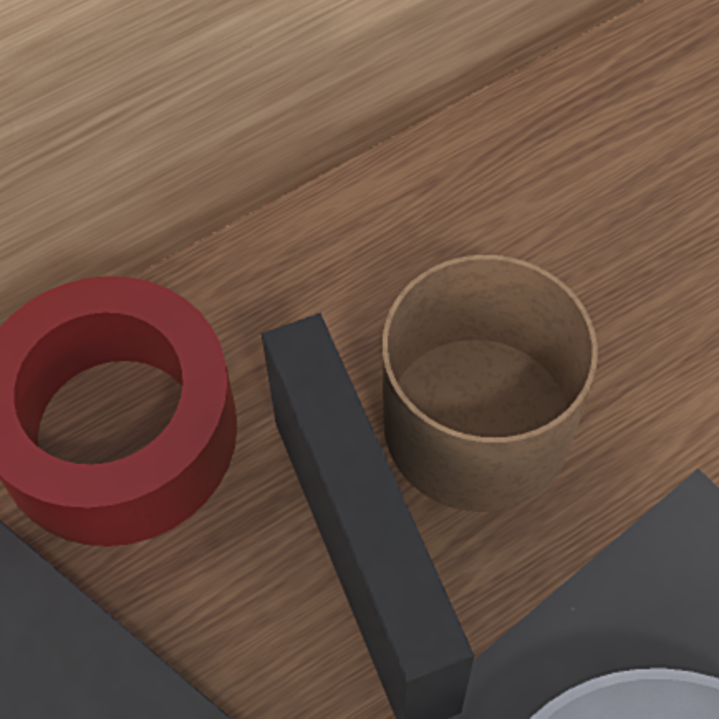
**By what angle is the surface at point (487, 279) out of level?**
about 90 deg

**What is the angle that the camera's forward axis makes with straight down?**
about 28 deg

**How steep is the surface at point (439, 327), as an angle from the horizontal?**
about 89 deg

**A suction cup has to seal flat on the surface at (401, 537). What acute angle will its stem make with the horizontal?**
about 90 deg

